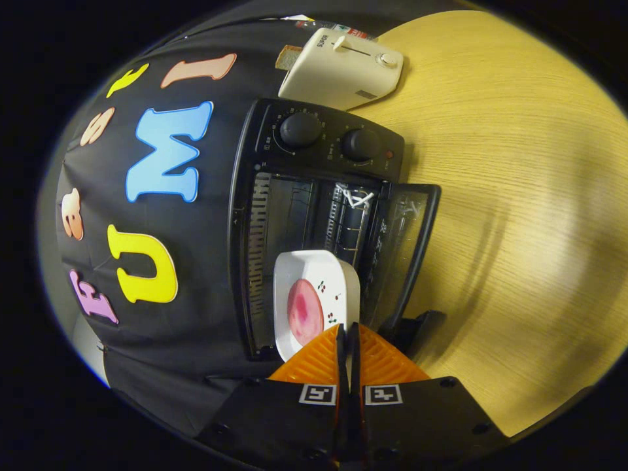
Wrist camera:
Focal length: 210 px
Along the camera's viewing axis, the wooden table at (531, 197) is 90 millimeters out.
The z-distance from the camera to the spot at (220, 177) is 580 millimeters.
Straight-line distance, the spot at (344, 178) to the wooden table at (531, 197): 175 millimeters.
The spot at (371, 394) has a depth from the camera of 54 millimeters.
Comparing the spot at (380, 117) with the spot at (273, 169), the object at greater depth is the spot at (380, 117).
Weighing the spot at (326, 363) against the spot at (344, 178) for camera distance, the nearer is the spot at (326, 363).
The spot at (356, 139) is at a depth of 180 millimeters.
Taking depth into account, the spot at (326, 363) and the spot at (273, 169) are 174 millimeters apart.
